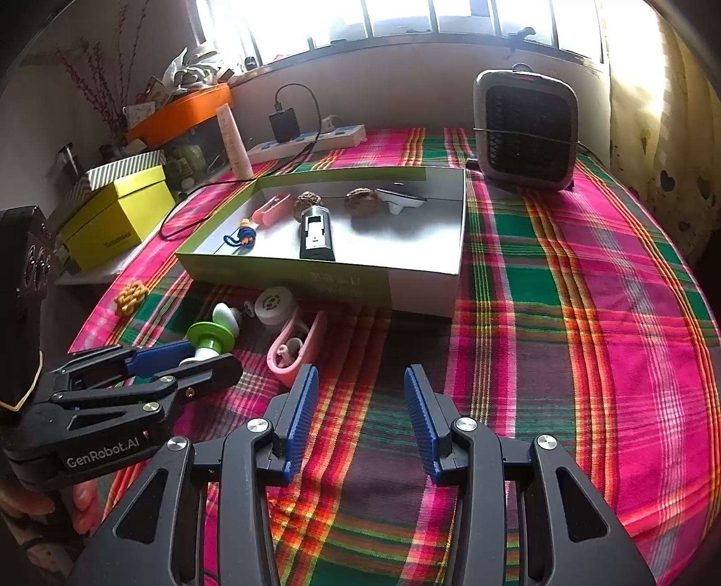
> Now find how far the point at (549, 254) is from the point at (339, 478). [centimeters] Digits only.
21.0
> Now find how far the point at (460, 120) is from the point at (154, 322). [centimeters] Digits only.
63.8
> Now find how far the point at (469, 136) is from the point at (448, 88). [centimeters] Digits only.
14.8
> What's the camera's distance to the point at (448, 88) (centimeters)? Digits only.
42.9
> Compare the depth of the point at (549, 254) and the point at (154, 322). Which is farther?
point at (154, 322)
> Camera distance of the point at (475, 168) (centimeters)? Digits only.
30.0
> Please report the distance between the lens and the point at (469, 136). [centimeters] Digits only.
40.8
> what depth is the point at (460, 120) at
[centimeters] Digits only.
47.2
